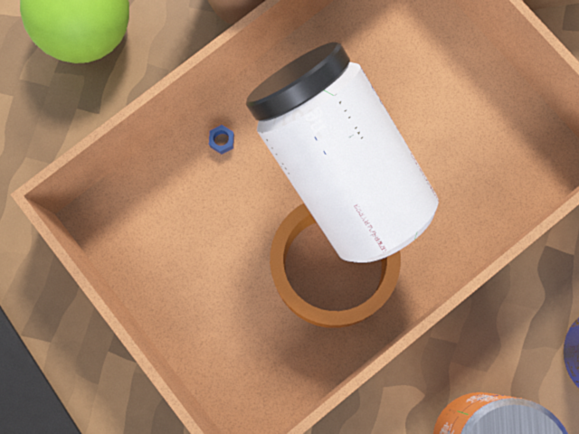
If you measured from the camera, how much farther would the nut at pixel (217,132) be than the jar at pixel (343,154)? Answer in cm. Just the number.

15.3

Compute the depth of the point at (556,177) in camera coordinates. Answer in cm. Just the number.

64.0

depth of the point at (443,209)
Answer in cm. Just the number.

63.8

Length of the straight line joining the jar at pixel (343,154) and the nut at pixel (217,132)? Answer in cm. Just the number.

18.0

From the point at (495,126), how far is the point at (0,317)? Answer in cm. Just the number.

42.1

